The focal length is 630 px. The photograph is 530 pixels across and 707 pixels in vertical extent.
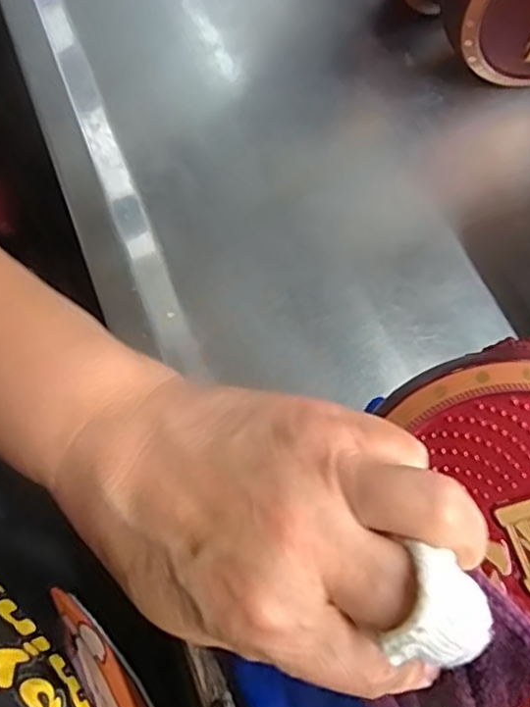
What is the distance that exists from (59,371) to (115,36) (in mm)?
492

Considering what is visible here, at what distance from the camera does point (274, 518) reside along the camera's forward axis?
0.574 ft

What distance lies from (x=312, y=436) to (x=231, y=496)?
0.029 metres

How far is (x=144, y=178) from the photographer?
676mm

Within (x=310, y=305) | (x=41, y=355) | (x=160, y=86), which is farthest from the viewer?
(x=160, y=86)

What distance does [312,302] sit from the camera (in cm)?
38.5

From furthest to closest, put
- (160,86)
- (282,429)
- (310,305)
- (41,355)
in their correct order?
(160,86) → (310,305) → (41,355) → (282,429)

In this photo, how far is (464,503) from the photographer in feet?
0.568

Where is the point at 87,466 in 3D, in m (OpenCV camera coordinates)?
(-0.054, 0.034, 0.198)

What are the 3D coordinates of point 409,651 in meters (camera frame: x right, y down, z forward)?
(0.037, 0.076, 0.165)

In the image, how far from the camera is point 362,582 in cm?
17.1

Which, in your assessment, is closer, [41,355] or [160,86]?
[41,355]

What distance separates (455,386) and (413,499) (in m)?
0.072

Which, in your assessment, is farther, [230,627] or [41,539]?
[41,539]

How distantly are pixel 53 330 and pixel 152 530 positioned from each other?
0.079m

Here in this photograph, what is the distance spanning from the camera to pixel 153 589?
0.612 ft

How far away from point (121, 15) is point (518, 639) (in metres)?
0.590

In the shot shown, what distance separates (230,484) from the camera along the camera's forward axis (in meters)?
0.185

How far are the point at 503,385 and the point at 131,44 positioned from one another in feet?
1.740

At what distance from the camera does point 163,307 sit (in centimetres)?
37.4

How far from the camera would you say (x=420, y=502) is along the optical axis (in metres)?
0.170

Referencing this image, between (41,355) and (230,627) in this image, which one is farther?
(41,355)

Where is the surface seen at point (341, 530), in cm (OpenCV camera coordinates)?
(2.1, 4.8, 17.4)
